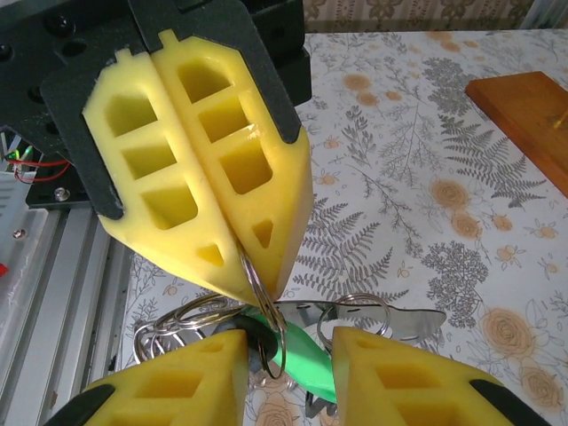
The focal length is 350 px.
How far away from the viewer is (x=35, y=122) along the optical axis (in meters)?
0.10

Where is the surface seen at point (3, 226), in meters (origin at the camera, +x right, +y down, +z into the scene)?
(-0.265, 0.013, 0.321)

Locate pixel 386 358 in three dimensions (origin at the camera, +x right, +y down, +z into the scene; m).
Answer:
(0.021, 0.030, 0.071)

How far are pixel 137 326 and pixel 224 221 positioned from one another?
239 millimetres

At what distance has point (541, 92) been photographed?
45.9cm

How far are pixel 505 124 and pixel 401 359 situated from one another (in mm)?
460

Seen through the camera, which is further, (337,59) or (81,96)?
(337,59)

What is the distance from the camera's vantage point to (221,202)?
0.08 m

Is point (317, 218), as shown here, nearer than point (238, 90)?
No

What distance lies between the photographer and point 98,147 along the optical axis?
7.9cm

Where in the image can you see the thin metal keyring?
(257, 285)

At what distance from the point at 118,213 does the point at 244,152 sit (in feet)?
0.10

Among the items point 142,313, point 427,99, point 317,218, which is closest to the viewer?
point 142,313

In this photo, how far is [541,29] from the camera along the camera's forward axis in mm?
611

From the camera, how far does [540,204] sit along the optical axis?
364 millimetres

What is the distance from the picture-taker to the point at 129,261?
0.31 meters

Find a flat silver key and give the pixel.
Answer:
(404, 319)

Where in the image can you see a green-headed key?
(311, 353)

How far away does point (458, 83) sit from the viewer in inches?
19.53

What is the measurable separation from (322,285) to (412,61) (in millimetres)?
407
